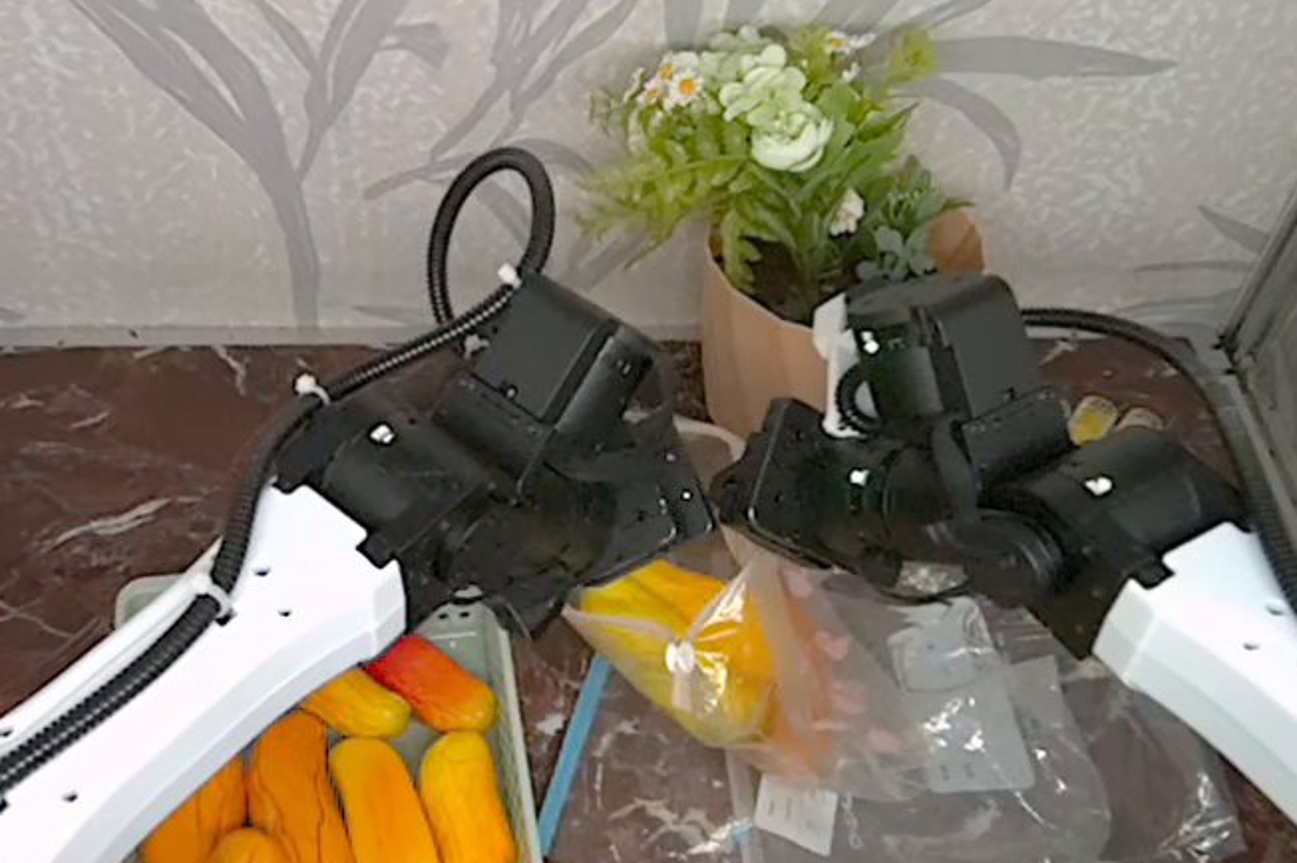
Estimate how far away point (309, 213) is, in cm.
117.9
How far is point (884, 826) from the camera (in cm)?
95.5
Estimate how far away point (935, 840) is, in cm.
94.3
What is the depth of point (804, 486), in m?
0.698
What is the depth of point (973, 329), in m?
0.585
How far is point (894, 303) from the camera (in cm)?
61.1
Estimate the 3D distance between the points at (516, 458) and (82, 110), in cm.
65.9
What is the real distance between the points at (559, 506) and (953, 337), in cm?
17.7
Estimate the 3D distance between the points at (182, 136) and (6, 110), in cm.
12.9
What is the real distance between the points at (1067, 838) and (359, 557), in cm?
62.0
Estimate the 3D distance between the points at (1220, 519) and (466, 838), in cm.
50.0
